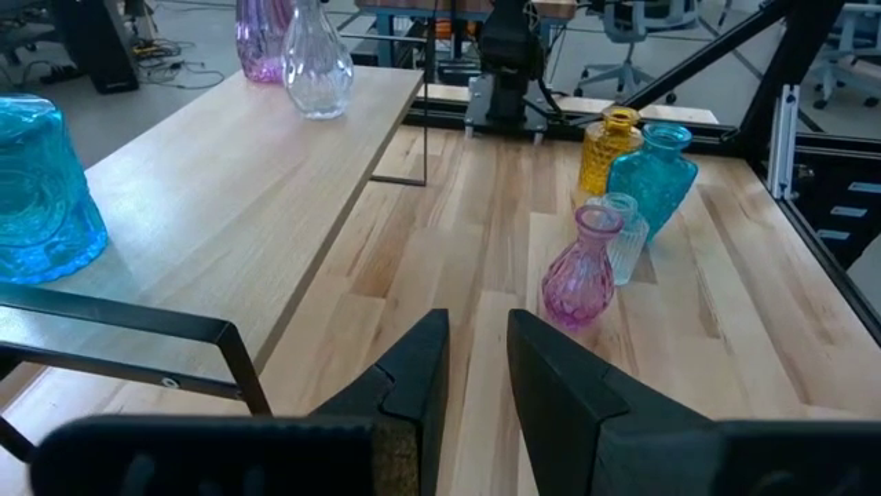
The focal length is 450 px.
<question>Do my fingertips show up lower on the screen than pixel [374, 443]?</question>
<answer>No.</answer>
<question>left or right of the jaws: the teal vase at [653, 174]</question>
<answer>Right.</answer>
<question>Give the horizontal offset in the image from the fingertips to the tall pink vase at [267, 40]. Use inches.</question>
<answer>Left 7.3 in.</answer>
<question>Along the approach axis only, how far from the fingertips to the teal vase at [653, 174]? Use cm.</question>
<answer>35.0 cm.</answer>
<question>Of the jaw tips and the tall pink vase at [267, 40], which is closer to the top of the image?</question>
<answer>The tall pink vase at [267, 40].</answer>
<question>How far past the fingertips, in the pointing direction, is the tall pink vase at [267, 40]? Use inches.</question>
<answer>15.1 in.</answer>
